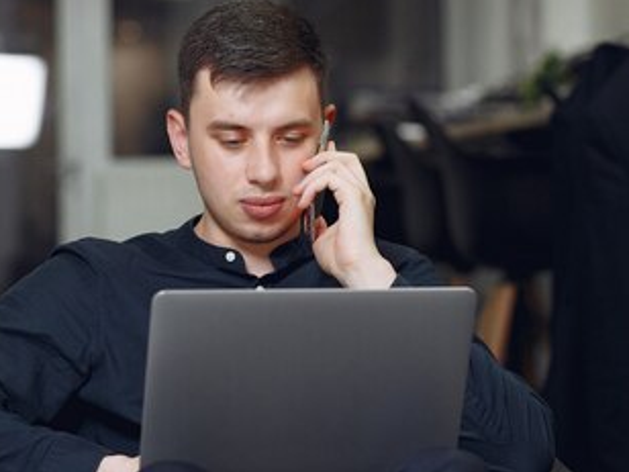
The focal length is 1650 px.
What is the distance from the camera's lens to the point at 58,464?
5.84 ft

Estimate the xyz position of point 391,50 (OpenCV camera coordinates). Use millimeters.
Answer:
(338, -822, 7305)

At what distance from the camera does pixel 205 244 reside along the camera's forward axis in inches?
78.3

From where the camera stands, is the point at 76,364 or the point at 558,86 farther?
the point at 558,86

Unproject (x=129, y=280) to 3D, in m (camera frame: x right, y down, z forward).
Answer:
(-0.22, 0.05, 1.96)

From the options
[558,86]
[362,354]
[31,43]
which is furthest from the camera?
[31,43]

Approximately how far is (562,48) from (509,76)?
1.33 ft

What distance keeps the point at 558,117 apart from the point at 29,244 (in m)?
4.56

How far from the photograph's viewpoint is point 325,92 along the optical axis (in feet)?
6.63

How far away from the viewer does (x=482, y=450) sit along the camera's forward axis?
1867 millimetres

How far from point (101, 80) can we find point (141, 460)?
18.0 ft

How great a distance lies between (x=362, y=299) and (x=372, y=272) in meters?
0.29

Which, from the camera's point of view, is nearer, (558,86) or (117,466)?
(117,466)

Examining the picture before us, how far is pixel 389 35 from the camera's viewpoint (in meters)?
7.30

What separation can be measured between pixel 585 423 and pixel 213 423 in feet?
3.74

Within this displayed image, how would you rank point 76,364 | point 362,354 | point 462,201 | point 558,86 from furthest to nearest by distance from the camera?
1. point 558,86
2. point 462,201
3. point 76,364
4. point 362,354

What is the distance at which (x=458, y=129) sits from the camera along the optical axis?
4499 mm

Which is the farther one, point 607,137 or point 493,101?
point 493,101

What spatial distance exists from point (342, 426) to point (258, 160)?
0.37 metres

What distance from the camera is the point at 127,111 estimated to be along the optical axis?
7.12 metres

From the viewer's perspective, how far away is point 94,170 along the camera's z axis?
23.2 feet

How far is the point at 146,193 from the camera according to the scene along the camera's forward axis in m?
7.11

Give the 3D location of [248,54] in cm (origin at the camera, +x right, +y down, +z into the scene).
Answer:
(-8, -21, 190)
